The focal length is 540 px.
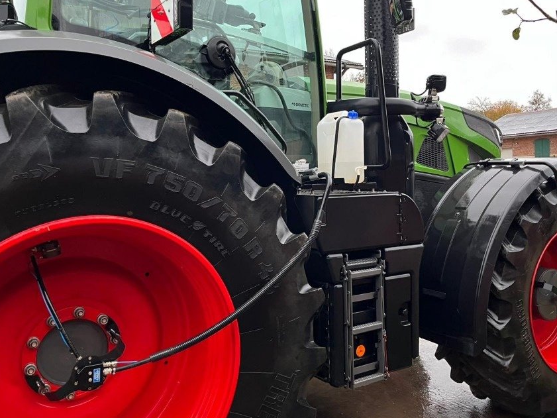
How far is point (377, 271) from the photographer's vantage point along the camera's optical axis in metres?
2.37

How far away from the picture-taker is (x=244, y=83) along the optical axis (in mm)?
2499

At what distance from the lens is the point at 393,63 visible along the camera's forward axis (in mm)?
2794

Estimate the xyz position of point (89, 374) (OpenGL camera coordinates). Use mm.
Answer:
(-603, -527, -1764)

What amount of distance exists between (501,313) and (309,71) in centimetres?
158

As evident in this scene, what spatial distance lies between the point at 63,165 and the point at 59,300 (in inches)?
19.1

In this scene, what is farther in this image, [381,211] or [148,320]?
[381,211]

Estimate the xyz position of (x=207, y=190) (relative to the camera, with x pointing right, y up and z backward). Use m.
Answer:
(-0.24, 0.06, -1.86)

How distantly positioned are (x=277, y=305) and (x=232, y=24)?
140 centimetres

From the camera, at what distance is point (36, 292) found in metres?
1.81

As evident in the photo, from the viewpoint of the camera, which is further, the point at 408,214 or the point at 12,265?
the point at 408,214

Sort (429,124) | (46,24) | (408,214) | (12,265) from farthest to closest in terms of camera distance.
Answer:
(429,124)
(408,214)
(46,24)
(12,265)

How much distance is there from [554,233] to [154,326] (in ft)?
6.97

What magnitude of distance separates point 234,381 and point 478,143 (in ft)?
10.3

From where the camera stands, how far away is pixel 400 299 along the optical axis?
248cm

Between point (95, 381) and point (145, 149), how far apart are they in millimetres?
758

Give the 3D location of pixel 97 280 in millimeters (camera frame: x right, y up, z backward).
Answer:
(-632, -248, -1916)

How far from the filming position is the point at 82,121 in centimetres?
169

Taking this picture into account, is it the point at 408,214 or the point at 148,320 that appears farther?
the point at 408,214

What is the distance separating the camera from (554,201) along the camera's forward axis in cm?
285

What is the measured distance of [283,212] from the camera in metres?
2.16

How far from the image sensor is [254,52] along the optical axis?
2680 millimetres

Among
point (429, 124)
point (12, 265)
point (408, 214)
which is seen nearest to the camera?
point (12, 265)
